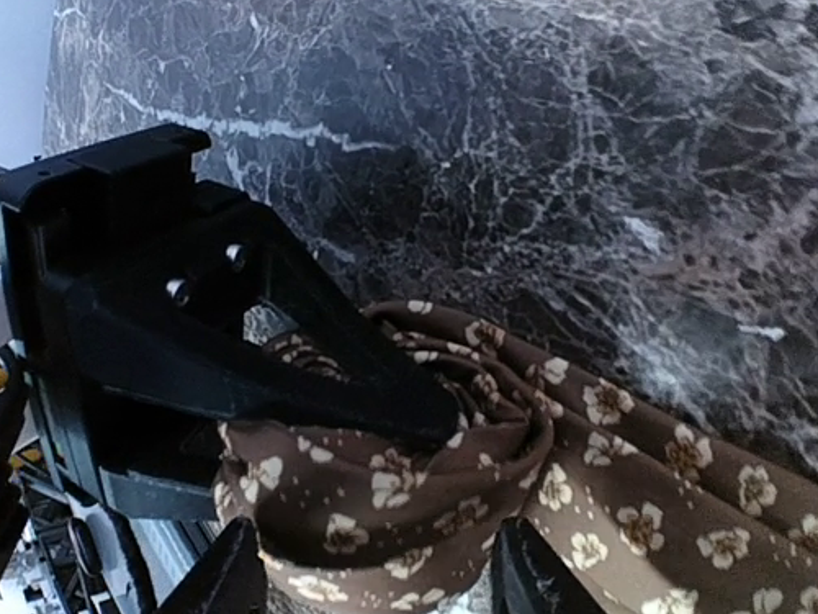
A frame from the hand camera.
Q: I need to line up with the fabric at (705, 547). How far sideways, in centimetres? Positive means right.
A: +6.1
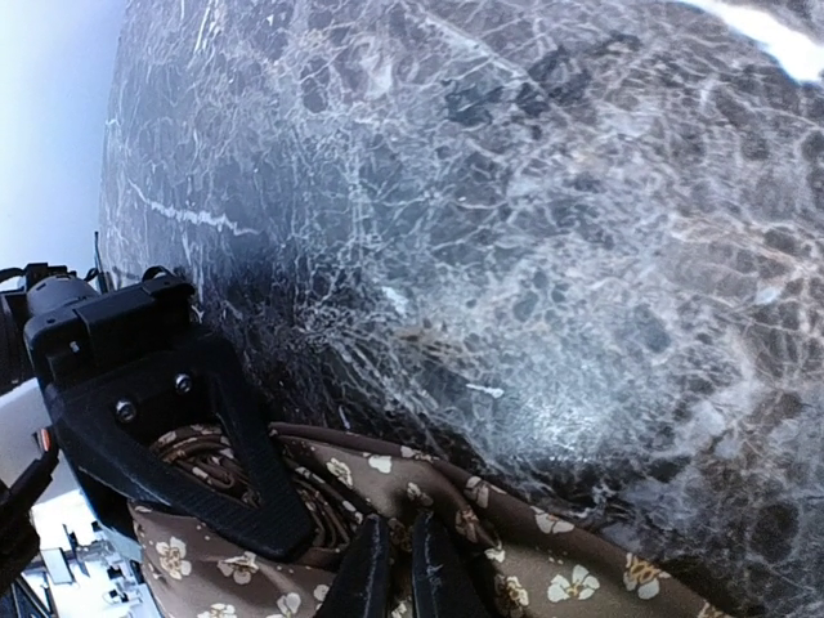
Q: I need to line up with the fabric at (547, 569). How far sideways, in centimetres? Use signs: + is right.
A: +2.8
